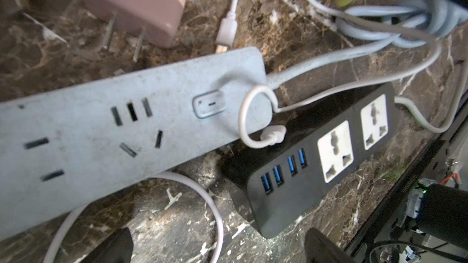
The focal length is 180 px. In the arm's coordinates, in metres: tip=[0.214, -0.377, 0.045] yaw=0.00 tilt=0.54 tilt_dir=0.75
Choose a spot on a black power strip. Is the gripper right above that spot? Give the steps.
Black power strip: pixel (322, 165)
Where the gripper would land: (197, 208)
Error right in the picture ≈ 0.083 m
Error up in the picture ≈ 0.027 m
Picture right, in the arm's axes = (cos(yaw), sin(yaw)) = (cos(0.00), sin(0.00)) = (1.000, 0.000)
Picture up, in the arm's axes = (-sin(yaw), cos(yaw)) = (0.000, 1.000)
Move = error right × picture right + error up × picture up = 0.083 × (1.000, 0.000) + 0.027 × (0.000, 1.000) = (0.083, 0.027) m
Target = tip + move = (0.214, -0.377) + (0.083, 0.027) = (0.297, -0.350) m
Length of the move = √(0.083² + 0.027²) = 0.087 m
Lined up (within 0.02 m)? 0.087 ≥ 0.02, so no
